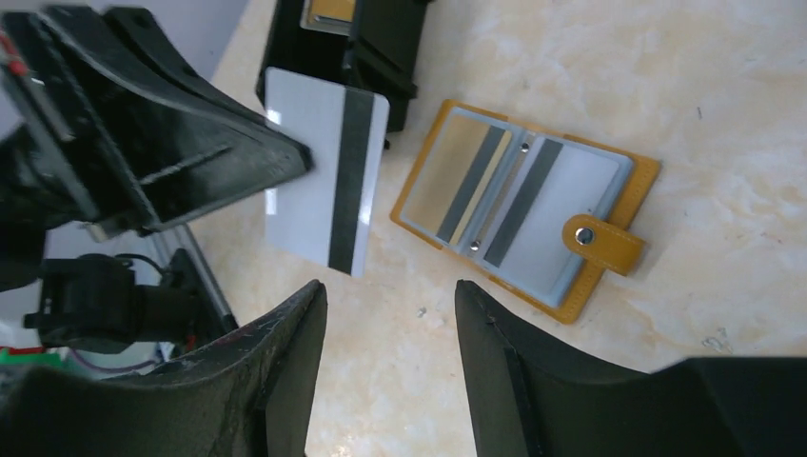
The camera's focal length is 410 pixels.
Moving straight along its axis, the tool tip reaches the level of the card holder located at [517, 188] after 0.110 m.
